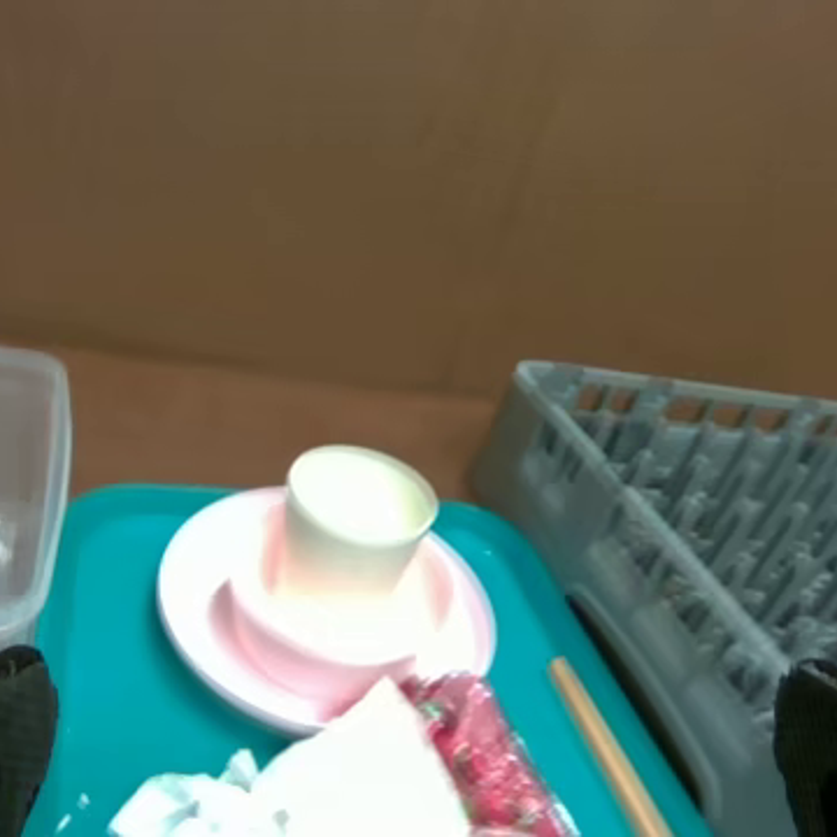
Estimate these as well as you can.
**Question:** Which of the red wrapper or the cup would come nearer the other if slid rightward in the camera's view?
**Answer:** the cup

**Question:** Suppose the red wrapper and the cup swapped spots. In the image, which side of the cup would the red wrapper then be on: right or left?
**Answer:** left

